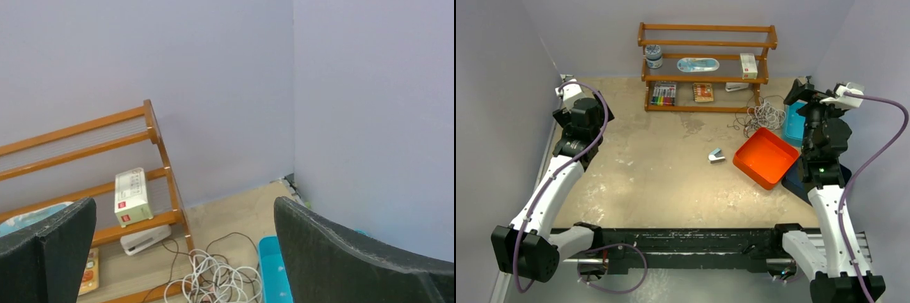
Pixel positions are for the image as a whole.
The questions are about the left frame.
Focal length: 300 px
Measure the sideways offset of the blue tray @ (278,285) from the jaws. About 16.0 cm to the right.
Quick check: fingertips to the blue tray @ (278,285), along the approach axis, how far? Roughly 9.0 cm ahead of the tips.
